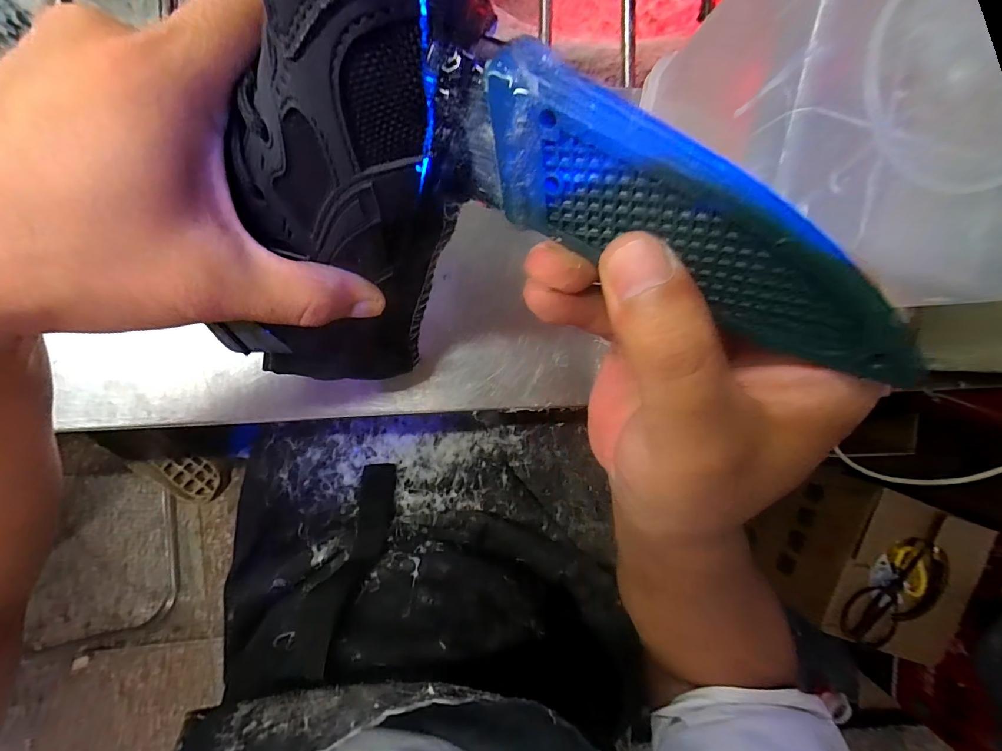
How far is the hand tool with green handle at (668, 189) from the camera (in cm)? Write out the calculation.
Opposite edges: (431, 66), (924, 376)
Actual span ≈ 14.8 cm
Span in the image = √((924 − 431)² + (376 − 66)²) = 582 px
Focal length ≈ 430 px
Distance from the camera = focal length × actual span / span in the image = 430 × 14.8 / 582 = 10.9 cm
